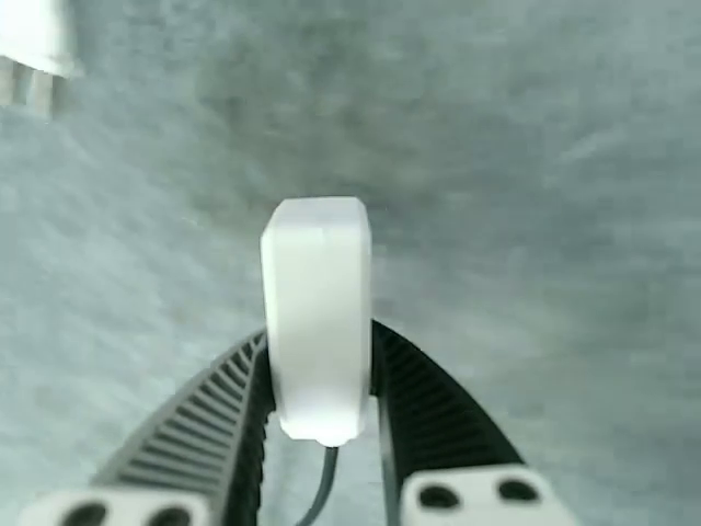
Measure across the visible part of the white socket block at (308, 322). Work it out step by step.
Physical size ≈ 2.3 cm
Edge pixels: (266, 322), (370, 322)
Apparent size = 370 − 266 = 104 px
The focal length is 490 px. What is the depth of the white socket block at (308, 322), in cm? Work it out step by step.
Distance = focal length × physical size ÷ apparent size = 490 × 2.3 ÷ 104 = 10.8 cm
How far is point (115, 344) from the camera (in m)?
0.171
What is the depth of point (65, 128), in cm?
15.3
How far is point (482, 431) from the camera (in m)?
0.091
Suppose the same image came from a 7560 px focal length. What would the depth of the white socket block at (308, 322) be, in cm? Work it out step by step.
Distance = focal length × physical size ÷ apparent size = 7560 × 2.3 ÷ 104 = 167.2 cm
